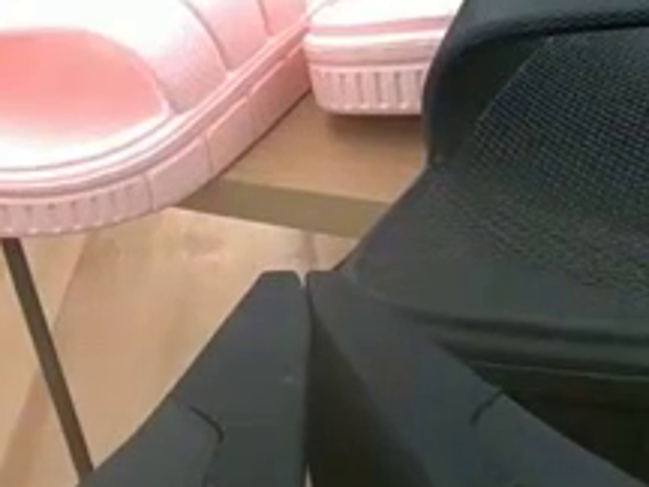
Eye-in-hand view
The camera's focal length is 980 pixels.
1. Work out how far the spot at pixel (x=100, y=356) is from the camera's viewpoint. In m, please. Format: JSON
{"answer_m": 0.468}
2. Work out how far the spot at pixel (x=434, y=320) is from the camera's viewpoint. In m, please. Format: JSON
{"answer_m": 0.139}
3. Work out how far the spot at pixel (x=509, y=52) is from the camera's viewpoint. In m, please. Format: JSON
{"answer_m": 0.155}
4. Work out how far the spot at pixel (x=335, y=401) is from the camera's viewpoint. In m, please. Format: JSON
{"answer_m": 0.090}
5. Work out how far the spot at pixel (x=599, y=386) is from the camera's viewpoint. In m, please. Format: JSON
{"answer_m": 0.131}
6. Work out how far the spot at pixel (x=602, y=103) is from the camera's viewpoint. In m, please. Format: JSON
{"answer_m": 0.152}
